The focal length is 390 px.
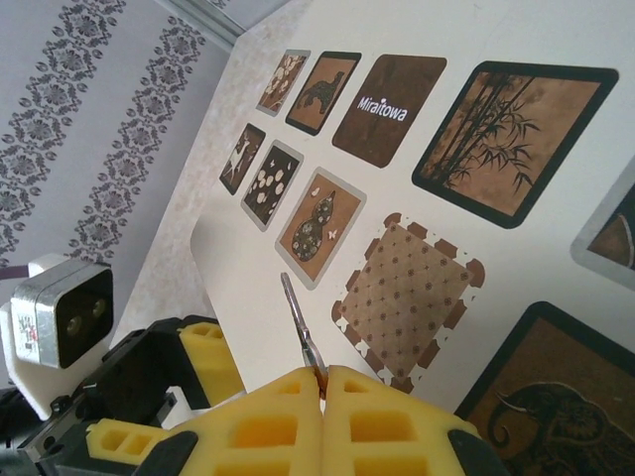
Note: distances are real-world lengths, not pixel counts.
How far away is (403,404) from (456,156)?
0.067 meters

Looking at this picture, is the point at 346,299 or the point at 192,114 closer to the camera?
the point at 346,299

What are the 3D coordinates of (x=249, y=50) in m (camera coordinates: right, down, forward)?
(-0.103, -0.291, 0.588)

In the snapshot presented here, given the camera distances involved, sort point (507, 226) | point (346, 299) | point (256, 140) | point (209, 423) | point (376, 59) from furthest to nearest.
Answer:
point (256, 140) > point (376, 59) > point (346, 299) > point (507, 226) > point (209, 423)

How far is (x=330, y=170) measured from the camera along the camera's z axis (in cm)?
15.1

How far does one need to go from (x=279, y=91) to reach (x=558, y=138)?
0.163m

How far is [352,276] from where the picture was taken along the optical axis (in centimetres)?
12.2

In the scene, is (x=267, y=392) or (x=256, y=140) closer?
(x=267, y=392)

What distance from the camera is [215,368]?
9.65 inches

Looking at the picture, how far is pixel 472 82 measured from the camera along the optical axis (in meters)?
0.110

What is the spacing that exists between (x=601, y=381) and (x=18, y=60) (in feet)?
2.489

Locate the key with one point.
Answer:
[299,321]

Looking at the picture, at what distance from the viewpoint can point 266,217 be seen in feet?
0.587

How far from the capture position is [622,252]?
69 millimetres

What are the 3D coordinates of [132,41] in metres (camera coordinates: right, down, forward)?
(-0.309, -0.336, 0.645)

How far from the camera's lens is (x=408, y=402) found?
0.073m

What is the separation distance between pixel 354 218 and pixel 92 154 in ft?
2.129

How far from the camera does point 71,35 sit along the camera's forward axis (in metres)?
0.599
